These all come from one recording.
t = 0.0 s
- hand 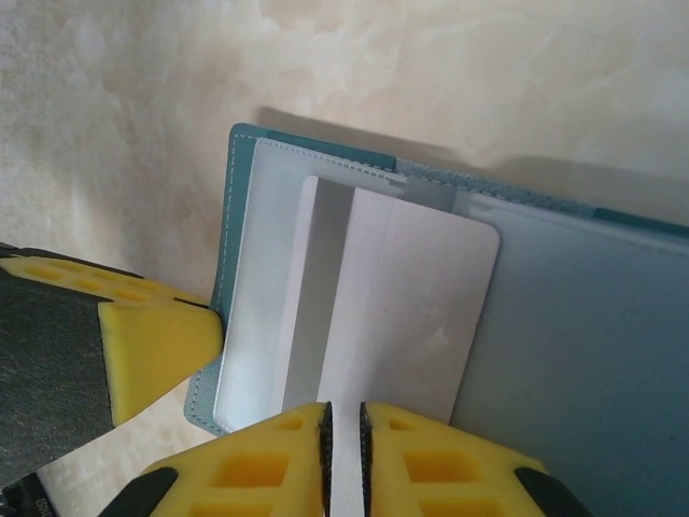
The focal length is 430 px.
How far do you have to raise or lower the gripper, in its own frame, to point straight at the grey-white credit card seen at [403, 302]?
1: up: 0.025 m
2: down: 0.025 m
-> 1: up: 0.025 m
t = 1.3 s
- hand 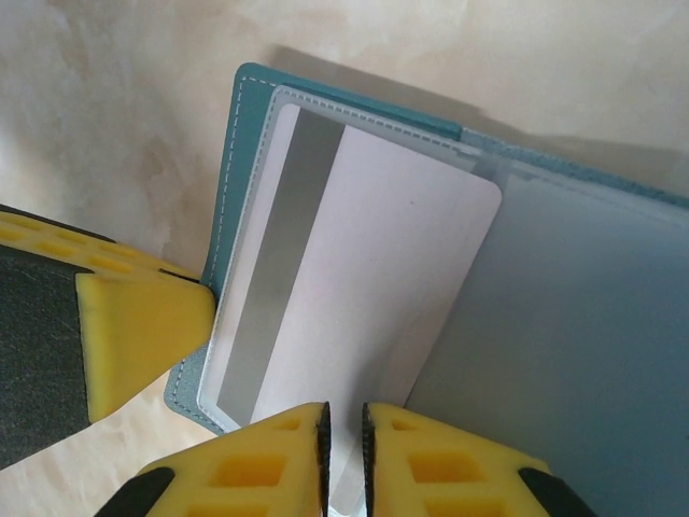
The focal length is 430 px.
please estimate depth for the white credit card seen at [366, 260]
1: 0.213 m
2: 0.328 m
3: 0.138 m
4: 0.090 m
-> 4: 0.090 m
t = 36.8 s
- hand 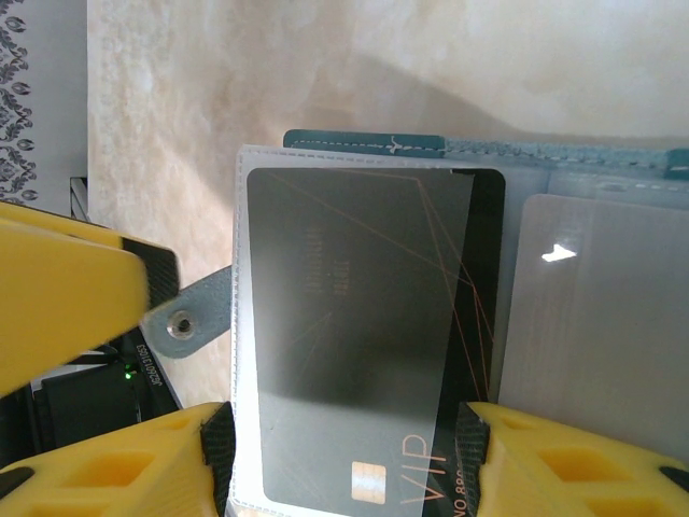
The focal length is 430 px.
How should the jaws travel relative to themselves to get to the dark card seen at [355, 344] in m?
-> Right: 0.002 m, then up: 0.013 m, then forward: 0.010 m.
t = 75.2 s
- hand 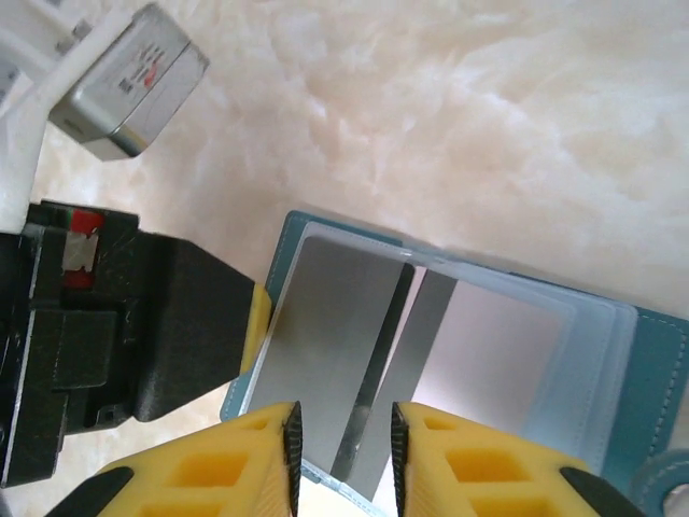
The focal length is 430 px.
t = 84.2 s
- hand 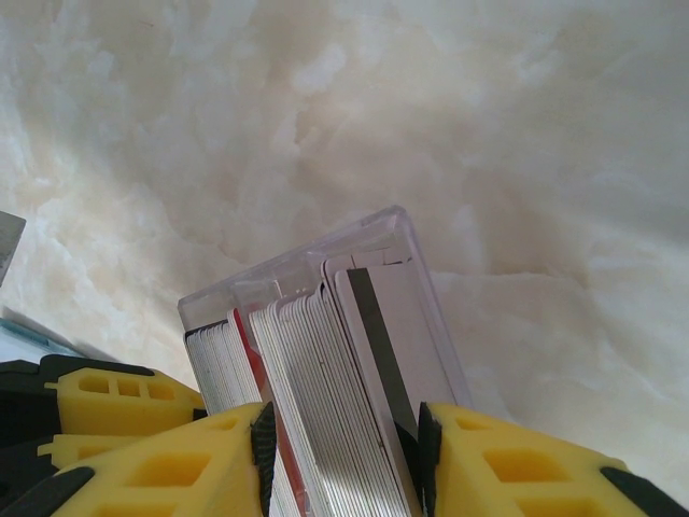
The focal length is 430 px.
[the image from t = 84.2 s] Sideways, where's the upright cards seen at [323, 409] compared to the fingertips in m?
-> Left: 0.006 m.
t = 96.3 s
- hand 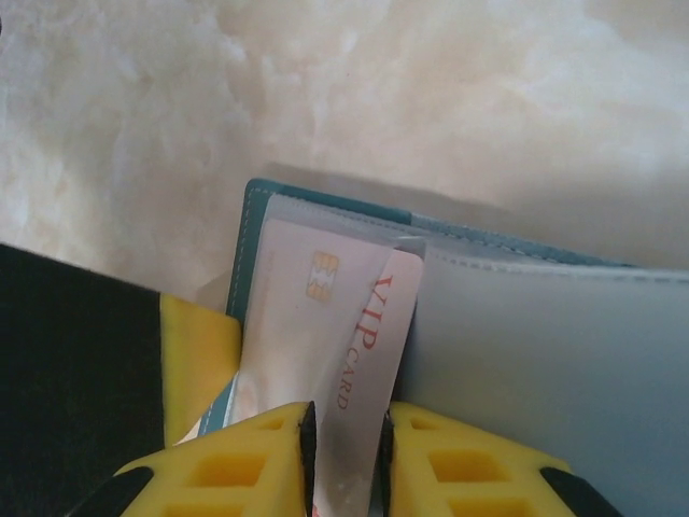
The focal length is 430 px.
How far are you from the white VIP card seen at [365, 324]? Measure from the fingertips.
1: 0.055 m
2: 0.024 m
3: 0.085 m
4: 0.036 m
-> 2: 0.024 m
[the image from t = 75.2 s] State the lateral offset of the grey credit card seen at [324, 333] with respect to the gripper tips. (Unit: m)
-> Left: 0.009 m.
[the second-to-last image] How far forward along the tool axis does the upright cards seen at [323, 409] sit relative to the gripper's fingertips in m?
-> 0.011 m.
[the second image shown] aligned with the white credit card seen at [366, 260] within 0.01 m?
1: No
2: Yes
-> 1: No
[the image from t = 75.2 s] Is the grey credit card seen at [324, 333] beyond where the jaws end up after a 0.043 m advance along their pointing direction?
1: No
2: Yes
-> 2: Yes
